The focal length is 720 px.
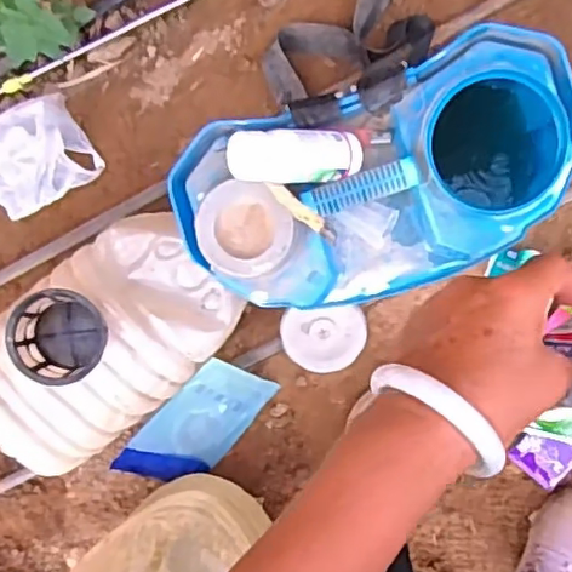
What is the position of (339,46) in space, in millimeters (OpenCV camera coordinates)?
(82, -355, 1084)

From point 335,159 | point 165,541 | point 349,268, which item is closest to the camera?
point 335,159

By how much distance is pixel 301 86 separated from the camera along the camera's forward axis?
1072mm

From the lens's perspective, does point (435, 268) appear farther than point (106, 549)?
No

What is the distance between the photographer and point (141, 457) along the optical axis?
110.0 centimetres

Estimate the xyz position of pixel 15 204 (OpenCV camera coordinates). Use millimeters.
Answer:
(-408, -123, 1134)

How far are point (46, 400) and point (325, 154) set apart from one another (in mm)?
548

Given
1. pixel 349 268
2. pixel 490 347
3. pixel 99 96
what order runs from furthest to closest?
pixel 99 96
pixel 349 268
pixel 490 347

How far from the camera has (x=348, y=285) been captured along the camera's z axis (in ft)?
2.320

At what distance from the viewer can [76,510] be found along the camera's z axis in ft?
3.895

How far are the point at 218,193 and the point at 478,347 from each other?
1.237 feet

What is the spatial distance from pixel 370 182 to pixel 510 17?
548 millimetres

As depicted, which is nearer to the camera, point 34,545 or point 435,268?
point 435,268

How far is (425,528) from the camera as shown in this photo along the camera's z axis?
3.709 feet

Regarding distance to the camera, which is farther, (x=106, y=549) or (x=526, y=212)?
(x=106, y=549)

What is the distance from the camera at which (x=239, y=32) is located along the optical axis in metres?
1.114

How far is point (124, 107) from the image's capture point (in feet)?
3.764

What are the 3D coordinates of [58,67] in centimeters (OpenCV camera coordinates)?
(-35.3, -34.2, 117.3)

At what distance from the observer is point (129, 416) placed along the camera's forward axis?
3.266 ft

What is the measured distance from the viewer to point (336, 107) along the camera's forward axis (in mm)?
650

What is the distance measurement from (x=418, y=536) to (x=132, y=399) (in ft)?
1.679

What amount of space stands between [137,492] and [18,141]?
22.66 inches

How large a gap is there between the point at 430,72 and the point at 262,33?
517 millimetres
